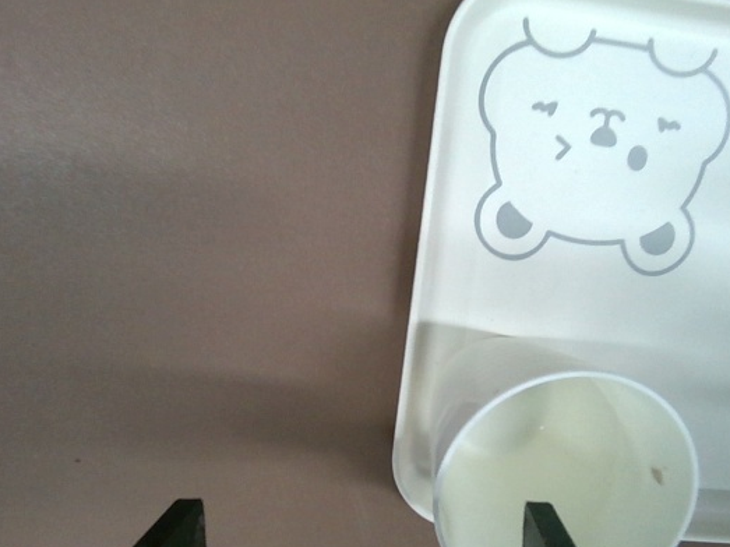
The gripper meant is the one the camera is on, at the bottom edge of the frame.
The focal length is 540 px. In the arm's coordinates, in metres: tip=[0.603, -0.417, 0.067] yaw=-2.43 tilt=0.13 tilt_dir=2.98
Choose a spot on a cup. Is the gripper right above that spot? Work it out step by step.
Cup: pixel (535, 426)
Going straight down, the gripper lands at: (360, 440)
Error right in the picture ≈ 0.074 m
Error up in the picture ≈ 0.006 m
Picture right, in the arm's axes = (cos(yaw), sin(yaw)) = (cos(-2.43), sin(-2.43)) = (-0.757, -0.653)
Picture up, in the arm's axes = (-sin(yaw), cos(yaw)) = (0.653, -0.757)
Move = error right * picture right + error up * picture up = 0.074 * (-0.757, -0.653) + 0.006 * (0.653, -0.757) = (-0.052, -0.053) m
New position = tip + move = (0.603, -0.417) + (-0.052, -0.053) = (0.551, -0.470) m
Length of the move = sqrt((-0.052)^2 + (-0.053)^2) = 0.074 m
Lined up (within 0.02 m)? 0.074 >= 0.02, so no
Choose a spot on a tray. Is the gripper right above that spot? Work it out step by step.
Tray: pixel (634, 191)
Going straight down, the gripper lands at: (360, 440)
Error right in the picture ≈ 0.113 m
Error up in the picture ≈ 0.103 m
Picture right, in the arm's axes = (cos(yaw), sin(yaw)) = (cos(-2.43), sin(-2.43)) = (-0.757, -0.653)
Picture up, in the arm's axes = (-sin(yaw), cos(yaw)) = (0.653, -0.757)
Move = error right * picture right + error up * picture up = 0.113 * (-0.757, -0.653) + 0.103 * (0.653, -0.757) = (-0.018, -0.152) m
New position = tip + move = (0.603, -0.417) + (-0.018, -0.152) = (0.585, -0.569) m
Length of the move = sqrt((-0.018)^2 + (-0.152)^2) = 0.153 m
Lined up (within 0.02 m)? 0.153 >= 0.02, so no
